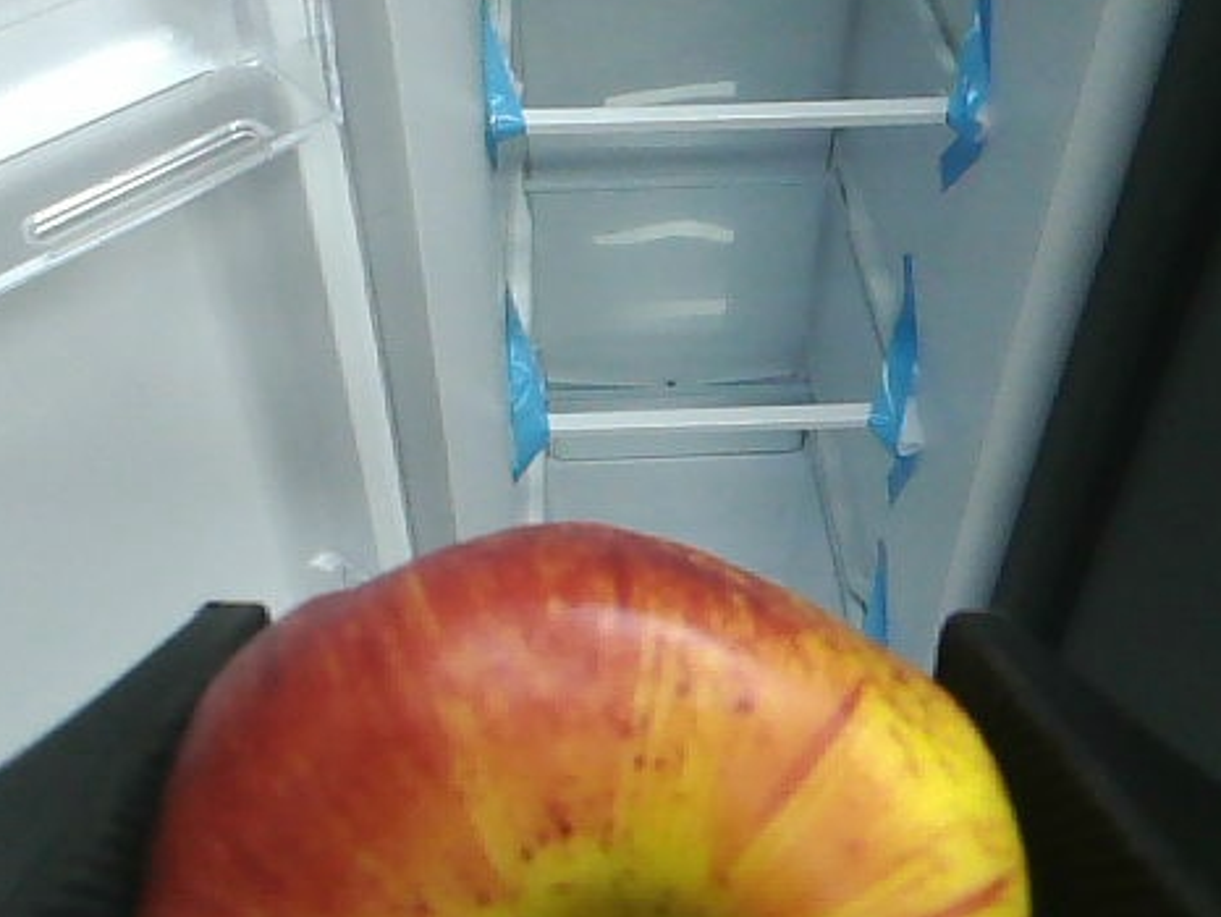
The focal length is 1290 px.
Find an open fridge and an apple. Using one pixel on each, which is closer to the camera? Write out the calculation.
Open fridge: at (679, 289), depth: about 128.8 cm
Apple: at (588, 839), depth: about 8.6 cm
Depths: 8.6 < 128.8
Closer to the camera: apple
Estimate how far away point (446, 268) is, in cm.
71.0
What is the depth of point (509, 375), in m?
0.917
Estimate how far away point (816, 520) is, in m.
1.284
